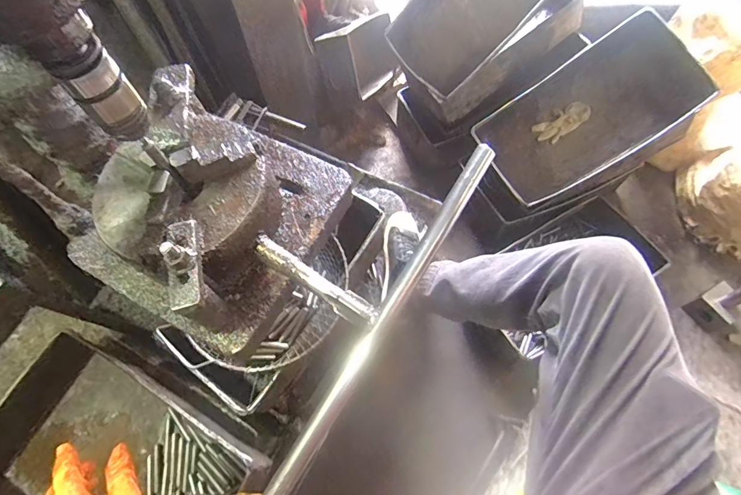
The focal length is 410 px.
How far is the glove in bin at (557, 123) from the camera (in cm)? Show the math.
Opposite edges: (536, 140), (589, 105)
Physical size ≈ 20.8 cm
Size in the image = sqrt((589 - 536)^2 + (140 - 105)^2) = 64 px
Depth = focal length * physical size / size in the image = 410 * 20.8 / 64 = 133.2 cm
